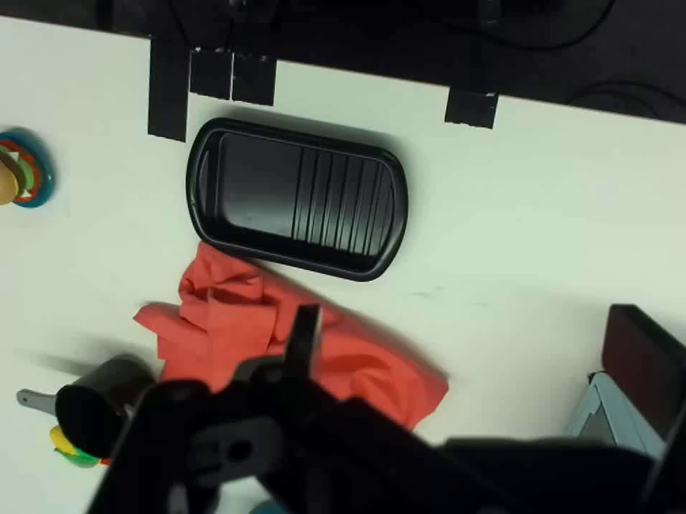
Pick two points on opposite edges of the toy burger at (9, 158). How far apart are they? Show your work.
Physical span ~ 9.2 cm
Endpoints: (5, 204), (12, 132)
Span in the image = sqrt((12 - 5)**2 + (204 - 132)**2) = 72 px
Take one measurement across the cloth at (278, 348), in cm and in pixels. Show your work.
Physical span ~ 37.9 cm
Endpoints: (164, 303), (435, 410)
Span in the image = sqrt((435 - 164)**2 + (410 - 303)**2) = 291 px
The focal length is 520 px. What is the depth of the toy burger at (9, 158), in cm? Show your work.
Depth = focal length * physical span / span in the image = 520 * 9.2 / 72 = 66.4 cm
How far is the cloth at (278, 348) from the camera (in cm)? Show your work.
Depth = focal length * physical span / span in the image = 520 * 37.9 / 291 = 67.7 cm
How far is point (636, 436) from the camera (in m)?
0.474
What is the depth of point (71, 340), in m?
0.762
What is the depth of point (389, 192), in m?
0.570
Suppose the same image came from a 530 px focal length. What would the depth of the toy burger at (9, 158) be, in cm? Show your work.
Depth = focal length * physical span / span in the image = 530 * 9.2 / 72 = 67.7 cm
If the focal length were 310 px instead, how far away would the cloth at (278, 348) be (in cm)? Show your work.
Depth = focal length * physical span / span in the image = 310 * 37.9 / 291 = 40.4 cm
